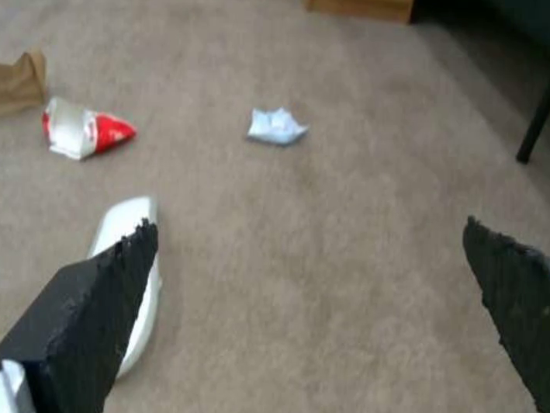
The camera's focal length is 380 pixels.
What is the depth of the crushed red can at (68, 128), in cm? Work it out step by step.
True size: about 14.3 cm
Endpoints: (42, 120), (117, 145)
Size in pixels = sqrt((117 - 42)^2 + (145 - 120)^2) = 79 px
Depth = focal length * true size / size in pixels = 380 * 14.3 / 79 = 68.8 cm
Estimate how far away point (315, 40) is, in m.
1.211
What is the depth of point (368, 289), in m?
0.579
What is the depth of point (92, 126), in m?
0.686
